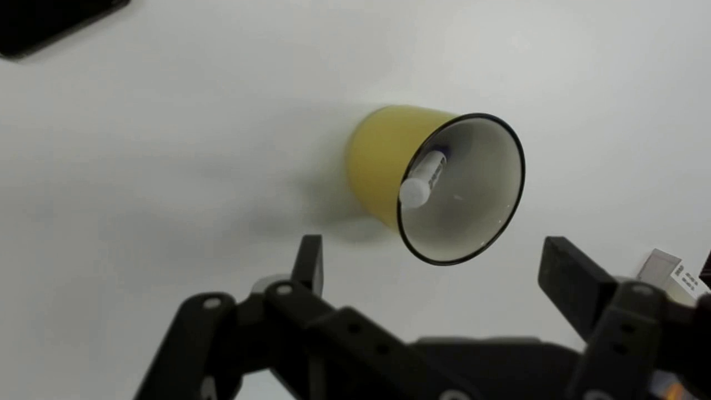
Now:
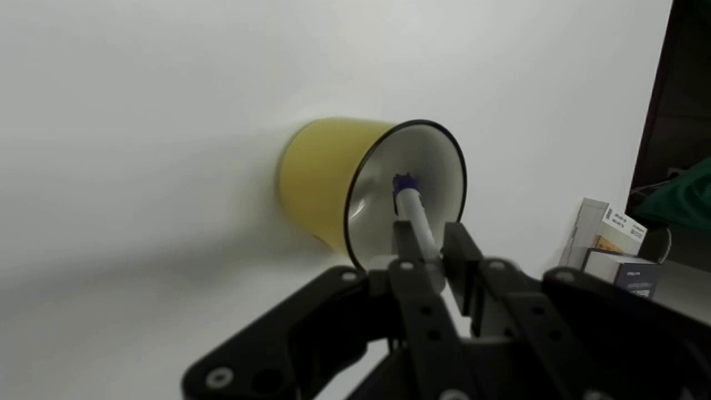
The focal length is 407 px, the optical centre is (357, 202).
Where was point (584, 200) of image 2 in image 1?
[654, 251]
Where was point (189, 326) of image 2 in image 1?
[248, 260]
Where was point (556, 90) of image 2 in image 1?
[642, 127]
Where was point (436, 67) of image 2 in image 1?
[521, 77]
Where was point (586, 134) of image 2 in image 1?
[668, 181]
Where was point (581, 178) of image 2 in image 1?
[654, 226]
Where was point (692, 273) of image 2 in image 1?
out of view
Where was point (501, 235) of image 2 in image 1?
hidden
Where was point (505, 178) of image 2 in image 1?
[570, 204]
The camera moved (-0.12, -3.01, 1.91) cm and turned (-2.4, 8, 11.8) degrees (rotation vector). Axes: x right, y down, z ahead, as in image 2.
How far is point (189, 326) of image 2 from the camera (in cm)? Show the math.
Same point in image 1: (248, 260)
Lens distortion: small
Corrected for the turn = (248, 260) rotated by (2.4, -8, -11.8) degrees = (199, 273)
Disparity in y = 273 - 326 = -53 px
Pixels from centre = 273 - 202 = 71 px
Depth = (focal length · move down - pixels from centre · move ahead) / disparity = (407 · (-3.01) - 71 · 1.91) / (-53) = (-1225.07 - 135.61) / (-53) = -1360.68 / (-53) = 25.7 cm
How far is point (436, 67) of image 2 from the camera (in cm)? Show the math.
Same point in image 1: (521, 77)
Lens distortion: small
Corrected for the turn = (521, 77) rotated by (2.4, -8, -11.8) degrees = (431, 39)
Disparity in y = 39 - 67 = -28 px
Pixels from centre = 39 - 202 = -163 px
Depth = (focal length · move down - pixels from centre · move ahead) / disparity = (407 · (-3.01) - (-163) · 1.91) / (-28) = (-1225.07 - (-311.33)) / (-28) = -913.74 / (-28) = 32.6 cm
